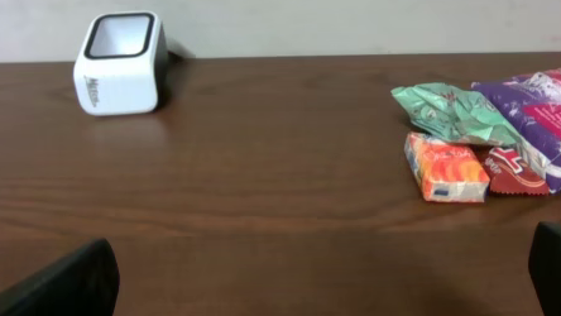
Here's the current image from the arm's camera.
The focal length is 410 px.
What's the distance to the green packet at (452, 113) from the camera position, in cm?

37.2 centimetres

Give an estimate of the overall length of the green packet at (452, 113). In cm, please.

10.7 centimetres

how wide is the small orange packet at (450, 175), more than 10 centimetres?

no

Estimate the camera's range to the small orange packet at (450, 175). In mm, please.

336 millimetres

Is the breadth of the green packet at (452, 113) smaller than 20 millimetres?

no

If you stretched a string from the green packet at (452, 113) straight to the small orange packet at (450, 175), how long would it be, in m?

0.064 metres

